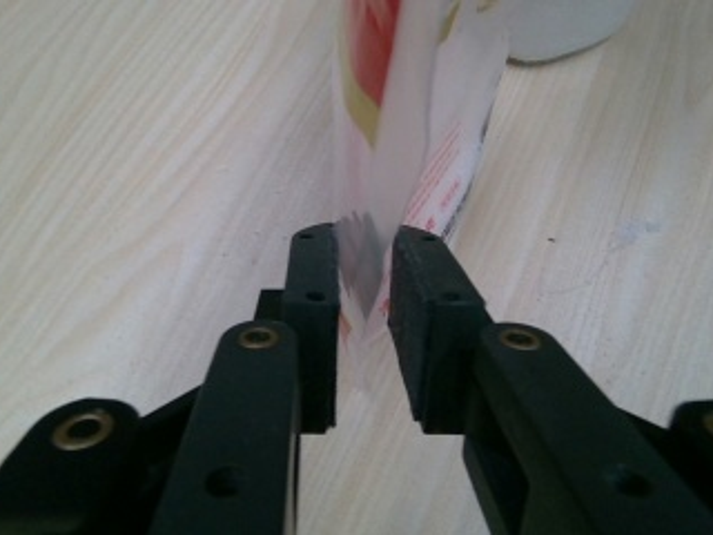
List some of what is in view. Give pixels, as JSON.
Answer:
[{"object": "refill pouch", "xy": [417, 123]}]

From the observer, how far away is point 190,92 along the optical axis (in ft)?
0.766

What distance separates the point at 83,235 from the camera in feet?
0.663

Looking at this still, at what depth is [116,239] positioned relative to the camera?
20.1 cm

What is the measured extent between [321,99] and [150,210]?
9.6cm

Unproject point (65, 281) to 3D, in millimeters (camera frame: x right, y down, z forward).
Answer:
(-121, 6, 193)

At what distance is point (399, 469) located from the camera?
16.5 centimetres

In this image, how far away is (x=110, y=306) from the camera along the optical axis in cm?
18.9

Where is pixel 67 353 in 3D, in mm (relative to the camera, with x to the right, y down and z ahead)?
(-113, 34, 181)

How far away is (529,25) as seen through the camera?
0.215 meters

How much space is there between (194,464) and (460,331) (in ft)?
0.136

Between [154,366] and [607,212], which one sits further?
[607,212]

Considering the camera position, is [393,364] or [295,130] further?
[295,130]

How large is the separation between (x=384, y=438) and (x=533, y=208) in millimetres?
112

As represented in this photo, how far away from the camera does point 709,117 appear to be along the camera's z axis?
0.735ft

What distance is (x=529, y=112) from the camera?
0.226 meters

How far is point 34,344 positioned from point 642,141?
27.0cm

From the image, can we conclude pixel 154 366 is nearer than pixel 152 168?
Yes
